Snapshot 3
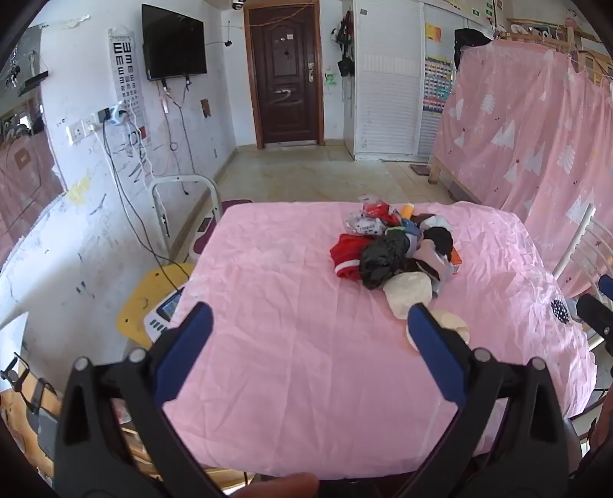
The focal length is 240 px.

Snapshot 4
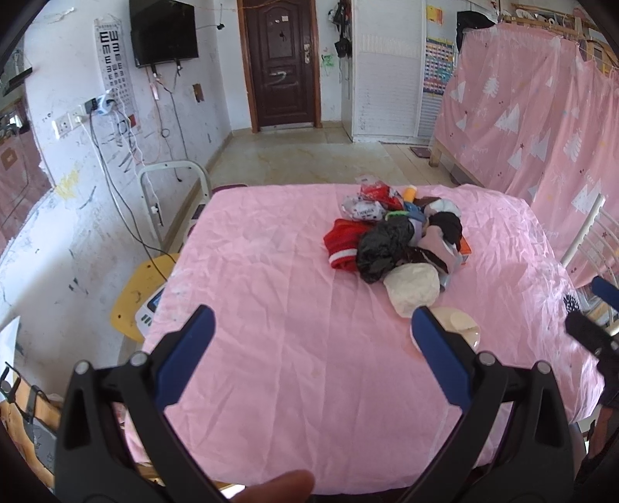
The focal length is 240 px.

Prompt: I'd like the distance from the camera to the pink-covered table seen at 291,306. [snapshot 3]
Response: 10.0 inches from the camera.

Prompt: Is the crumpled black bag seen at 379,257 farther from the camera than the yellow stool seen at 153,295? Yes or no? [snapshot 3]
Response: no

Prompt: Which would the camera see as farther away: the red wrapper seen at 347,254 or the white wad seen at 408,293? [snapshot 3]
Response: The red wrapper, I'd say.

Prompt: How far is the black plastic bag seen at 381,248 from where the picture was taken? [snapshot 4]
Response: Roughly 8.1 inches from the viewpoint.

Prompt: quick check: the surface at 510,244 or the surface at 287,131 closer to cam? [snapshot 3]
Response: That's the surface at 510,244.

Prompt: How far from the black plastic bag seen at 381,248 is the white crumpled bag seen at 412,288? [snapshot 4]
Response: ~1.8 inches

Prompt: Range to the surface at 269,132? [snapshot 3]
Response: Its depth is about 113.0 inches.

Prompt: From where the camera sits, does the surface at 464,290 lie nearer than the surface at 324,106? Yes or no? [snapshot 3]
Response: yes

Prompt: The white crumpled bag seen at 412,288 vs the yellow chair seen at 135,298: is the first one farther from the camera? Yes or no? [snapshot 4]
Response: no

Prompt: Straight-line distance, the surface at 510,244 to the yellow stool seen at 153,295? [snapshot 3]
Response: I'd say 37.6 inches.

